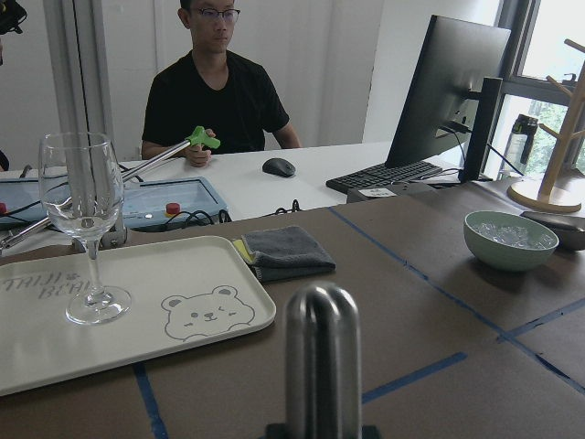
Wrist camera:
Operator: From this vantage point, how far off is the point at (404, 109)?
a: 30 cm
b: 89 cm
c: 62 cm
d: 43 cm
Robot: b
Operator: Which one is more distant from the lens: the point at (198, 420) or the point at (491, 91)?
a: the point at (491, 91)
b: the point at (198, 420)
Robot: a
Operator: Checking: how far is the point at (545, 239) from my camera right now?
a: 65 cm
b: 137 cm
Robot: a
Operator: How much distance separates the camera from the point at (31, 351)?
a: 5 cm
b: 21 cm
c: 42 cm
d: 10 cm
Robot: c
